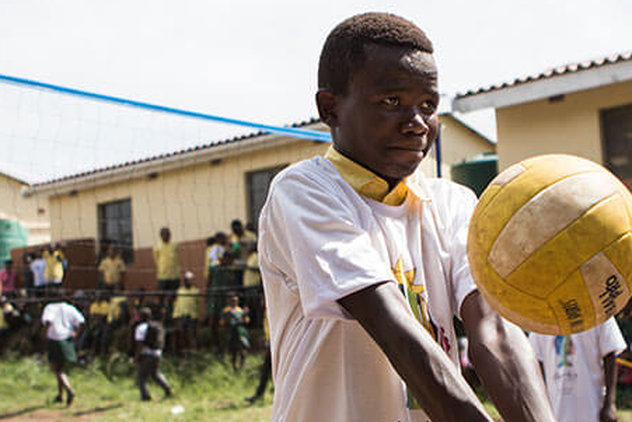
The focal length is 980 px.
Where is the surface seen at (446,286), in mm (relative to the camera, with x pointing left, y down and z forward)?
(-281, 163, 2099)

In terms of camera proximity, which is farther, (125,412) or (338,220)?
(125,412)

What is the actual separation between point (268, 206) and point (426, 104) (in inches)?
15.4

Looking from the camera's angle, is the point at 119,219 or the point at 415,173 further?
the point at 119,219

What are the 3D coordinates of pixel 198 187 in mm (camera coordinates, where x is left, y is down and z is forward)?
(2330, -471, 19871)

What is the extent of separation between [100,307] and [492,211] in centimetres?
1662

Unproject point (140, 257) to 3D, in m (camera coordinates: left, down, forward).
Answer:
(3.57, 0.95, 20.45)

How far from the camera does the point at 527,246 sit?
6.43 ft

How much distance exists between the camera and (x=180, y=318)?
17.0 m

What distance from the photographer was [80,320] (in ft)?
53.7

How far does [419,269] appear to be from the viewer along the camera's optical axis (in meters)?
2.06

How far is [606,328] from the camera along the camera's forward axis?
227 inches

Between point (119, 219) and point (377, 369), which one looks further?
point (119, 219)

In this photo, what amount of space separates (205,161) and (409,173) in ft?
57.8

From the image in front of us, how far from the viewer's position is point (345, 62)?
2044 millimetres

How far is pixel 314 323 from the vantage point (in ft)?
6.32

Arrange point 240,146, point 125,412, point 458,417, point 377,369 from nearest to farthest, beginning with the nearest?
1. point 458,417
2. point 377,369
3. point 125,412
4. point 240,146

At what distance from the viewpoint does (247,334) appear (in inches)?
628

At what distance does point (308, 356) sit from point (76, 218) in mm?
21331

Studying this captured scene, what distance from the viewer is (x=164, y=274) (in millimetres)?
18167

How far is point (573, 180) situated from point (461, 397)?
669mm

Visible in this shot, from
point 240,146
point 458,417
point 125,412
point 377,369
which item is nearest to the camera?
point 458,417

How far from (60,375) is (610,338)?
10541mm
